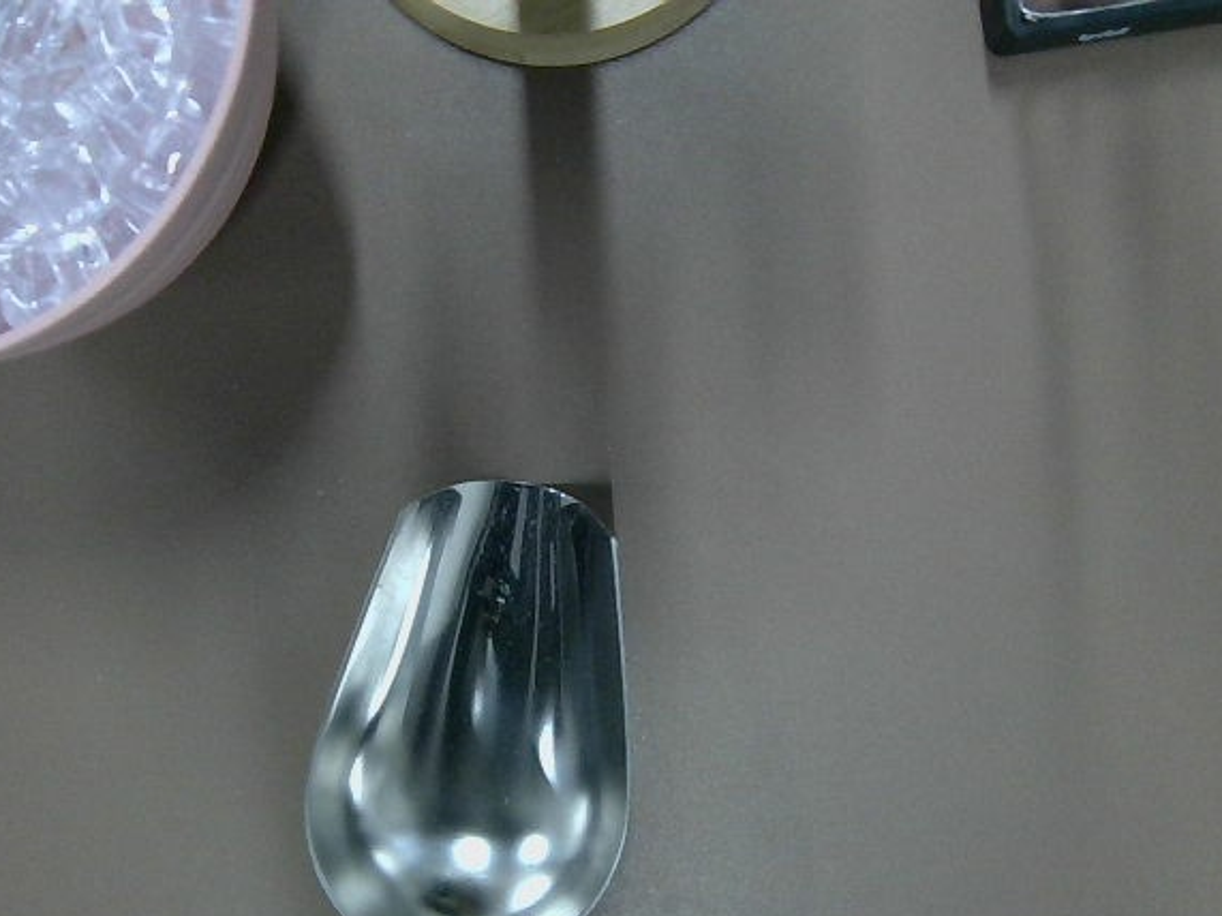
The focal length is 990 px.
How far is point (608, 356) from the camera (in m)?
0.328
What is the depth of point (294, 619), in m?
0.334
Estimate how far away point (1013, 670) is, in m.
0.329
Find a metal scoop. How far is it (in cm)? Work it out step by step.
Position in the image: (469, 769)
Edges: (313, 754), (625, 754)
Apparent size = 625 - 313 = 312 px
Actual size ≈ 9.6 cm
Distance from the camera = focal length · actual size / apparent size = 990 · 9.6 / 312 = 30.5 cm
